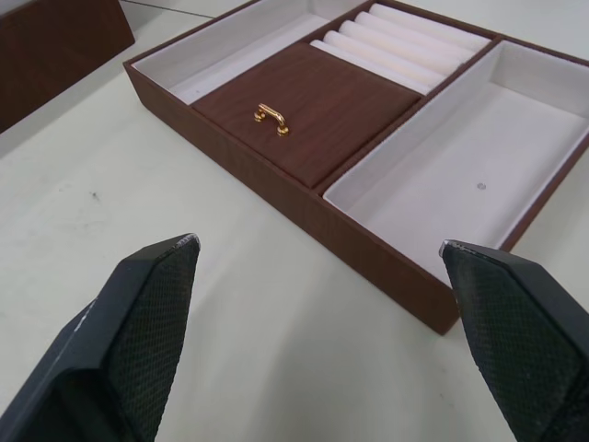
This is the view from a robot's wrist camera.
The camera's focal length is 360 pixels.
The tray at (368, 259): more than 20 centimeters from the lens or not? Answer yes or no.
no
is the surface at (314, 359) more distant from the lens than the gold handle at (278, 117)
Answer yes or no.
no
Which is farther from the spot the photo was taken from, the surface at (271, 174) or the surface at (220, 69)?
It's the surface at (220, 69).
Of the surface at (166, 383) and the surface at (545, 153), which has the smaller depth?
The surface at (166, 383) is nearer.
